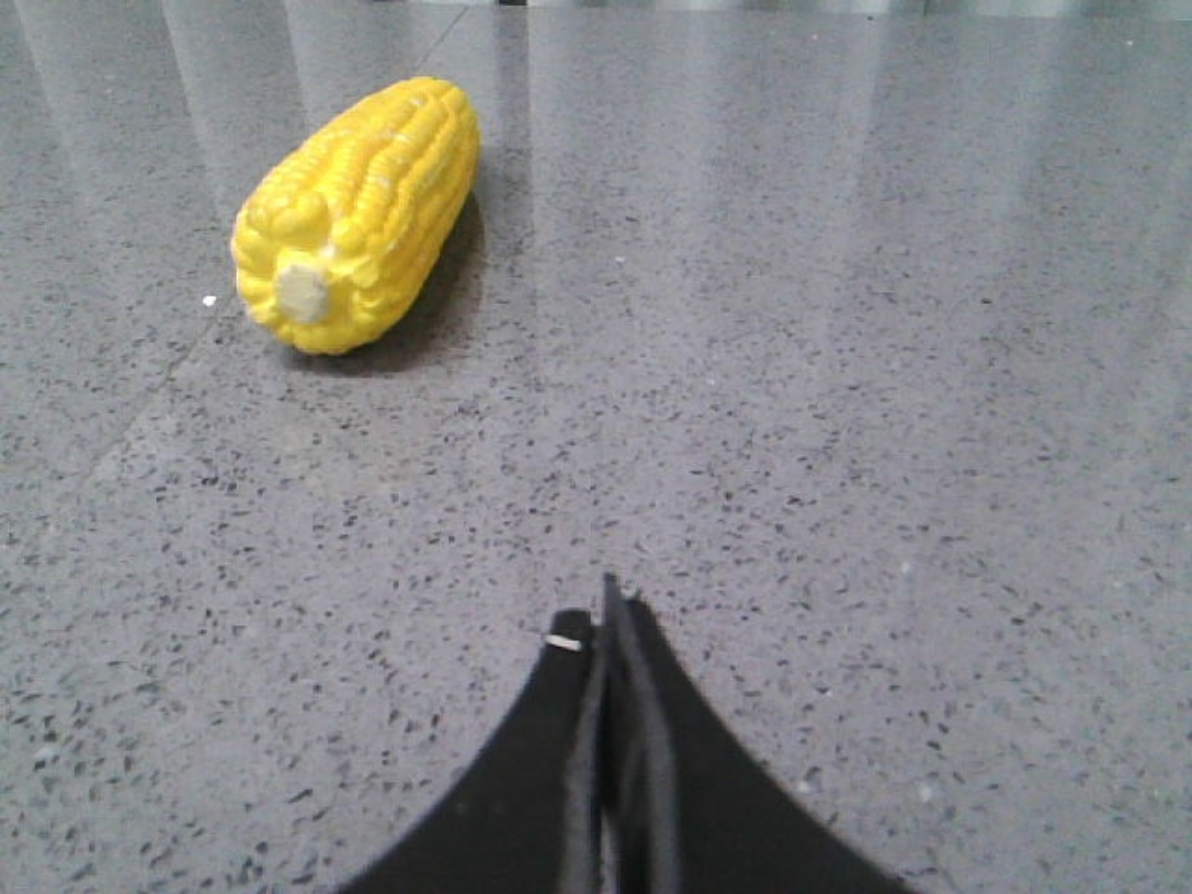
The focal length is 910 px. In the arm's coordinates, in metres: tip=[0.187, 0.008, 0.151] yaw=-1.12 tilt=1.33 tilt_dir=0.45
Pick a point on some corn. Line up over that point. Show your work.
Corn: pixel (341, 231)
Where the gripper would land: (621, 872)
Offset right in the image: about -0.065 m
Offset up in the image: about 0.140 m
Image right, in the arm's axes = (cos(yaw), sin(yaw)) = (cos(-1.12), sin(-1.12)) = (0.436, -0.900)
Image up, in the arm's axes = (-sin(yaw), cos(yaw)) = (0.900, 0.436)
Move = offset right * image right + offset up * image up = -0.065 * (0.436, -0.900) + 0.140 * (0.900, 0.436) = (0.098, 0.120) m
New position = tip + move = (0.187, 0.008) + (0.098, 0.120) = (0.285, 0.128) m
Distance to move = sqrt(0.098^2 + 0.120^2) = 0.155 m
Lined up before the move (within 0.02 m)? 0.155 >= 0.02, so no
